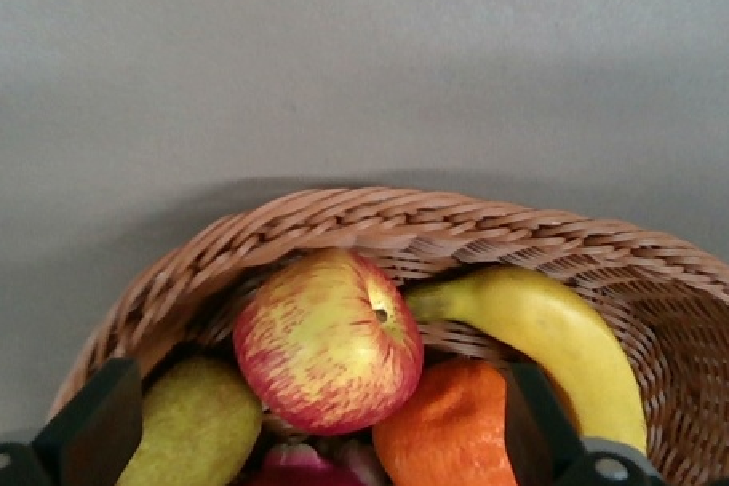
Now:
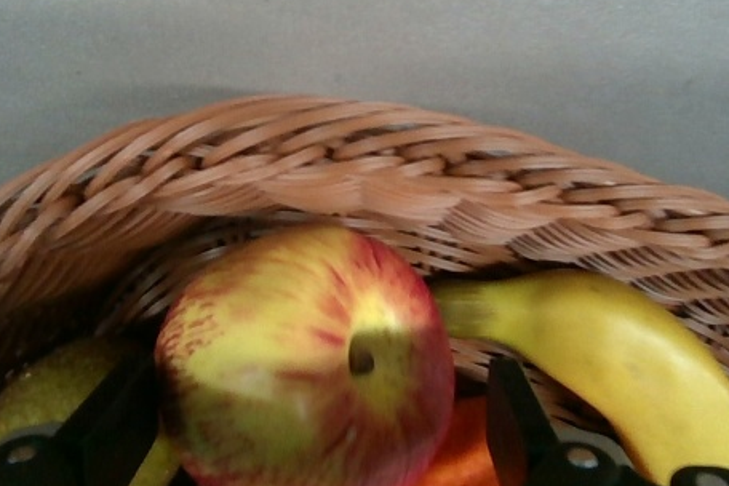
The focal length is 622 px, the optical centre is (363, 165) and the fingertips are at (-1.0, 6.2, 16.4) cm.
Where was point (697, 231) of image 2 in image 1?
[558, 234]
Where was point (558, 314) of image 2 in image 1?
[491, 296]
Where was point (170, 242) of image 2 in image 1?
[228, 288]
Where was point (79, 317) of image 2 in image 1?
[175, 347]
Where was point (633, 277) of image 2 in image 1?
[536, 264]
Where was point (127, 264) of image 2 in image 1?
[202, 307]
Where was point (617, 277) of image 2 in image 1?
[526, 266]
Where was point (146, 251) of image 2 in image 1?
[214, 297]
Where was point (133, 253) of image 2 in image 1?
[207, 298]
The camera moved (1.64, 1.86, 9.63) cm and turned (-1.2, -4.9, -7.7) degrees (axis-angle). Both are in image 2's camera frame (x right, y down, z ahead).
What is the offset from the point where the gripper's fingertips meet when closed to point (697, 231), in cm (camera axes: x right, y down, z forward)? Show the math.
Same point in image 1: (558, 234)
Lens distortion: small
With the camera's turn undone = (558, 234) rotated by (1.2, 4.9, 7.7) degrees = (607, 253)
Parallax in x = 607 - 697 = -90 px
Pixels from centre = 607 - 363 = 244 px
Depth = (focal length * move right - pixels from centre * move ahead) / parallax = (622 * 1.64 - 244 * 9.63) / (-90) = (1020.08 - 2349.72) / (-90) = -1329.64 / (-90) = 14.8 cm
Right of the camera = (x - centre x) * depth / focal length = (697 - 363) * 14.8 / 622 = 7.9 cm
Down from the camera = (y - centre y) * depth / focal length = (231 - 165) * 14.8 / 622 = 1.6 cm
From the fingertips = (right, down, depth) - fingertips = (7.9, 1.6, 14.8) - (-1.0, 6.2, 16.4) = (8.9, -4.6, -1.6) cm
Would closing now pinch that exact spot? no
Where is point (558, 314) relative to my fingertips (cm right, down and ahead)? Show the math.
Same point in image 1: (491, 296)
Lens distortion: small
With the camera's turn undone = (491, 296) rotated by (1.2, 4.9, 7.7) degrees = (528, 305)
Parallax in x = 528 - 558 = -30 px
Pixels from centre = 528 - 363 = 165 px
Depth = (focal length * move right - pixels from centre * move ahead) / parallax = (622 * 1.64 - 165 * 9.63) / (-30) = (1020.08 - 1588.95) / (-30) = -568.87 / (-30) = 19.0 cm
Right of the camera = (x - centre x) * depth / focal length = (558 - 363) * 19.0 / 622 = 6.0 cm
Down from the camera = (y - centre y) * depth / focal length = (314 - 165) * 19.0 / 622 = 4.6 cm
From the fingertips = (right, down, depth) - fingertips = (6.0, 4.6, 19.0) - (-1.0, 6.2, 16.4) = (7.0, -1.6, 2.6) cm
Would closing now pinch that exact spot? no
